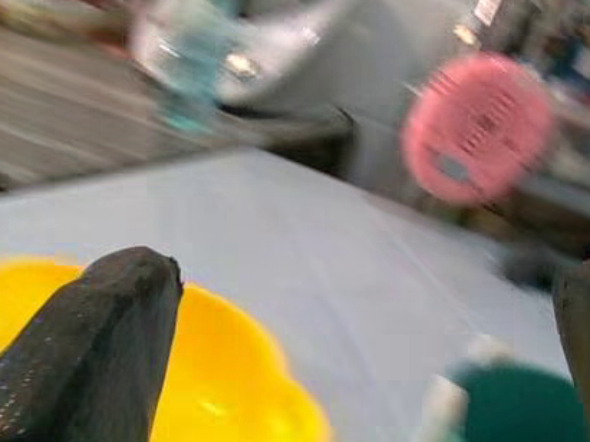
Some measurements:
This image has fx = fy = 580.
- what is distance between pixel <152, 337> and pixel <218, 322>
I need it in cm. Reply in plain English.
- Straight-line distance, pixel <152, 337> to pixel <218, 322>: 16.8 centimetres.
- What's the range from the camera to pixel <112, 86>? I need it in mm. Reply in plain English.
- Looking through the camera, pixel <112, 86> is about 831 millimetres away.
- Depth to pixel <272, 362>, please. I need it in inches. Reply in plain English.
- Pixel <272, 362> lies at roughly 9.0 inches from the camera.
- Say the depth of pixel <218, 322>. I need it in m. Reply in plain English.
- Seen from the camera, pixel <218, 322> lies at a depth of 0.252 metres.
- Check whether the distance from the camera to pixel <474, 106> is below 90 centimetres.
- Yes.
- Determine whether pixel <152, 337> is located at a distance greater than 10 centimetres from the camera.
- No.
